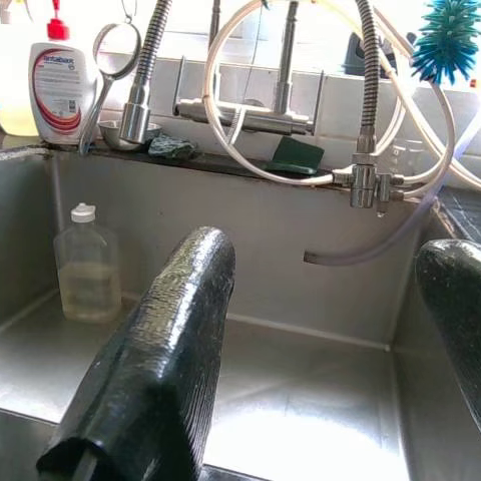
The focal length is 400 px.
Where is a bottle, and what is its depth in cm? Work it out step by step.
Position in the image: (86, 246)
Edges: (57, 267), (117, 259)
Apparent size = sqrt((117 - 57)^2 + (267 - 259)^2) = 61 px
Physical size: about 8.2 cm
Depth = focal length * physical size / apparent size = 400 * 8.2 / 61 = 53.8 cm
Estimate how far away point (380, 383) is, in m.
0.504
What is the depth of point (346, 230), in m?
0.526
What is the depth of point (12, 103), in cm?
58.9
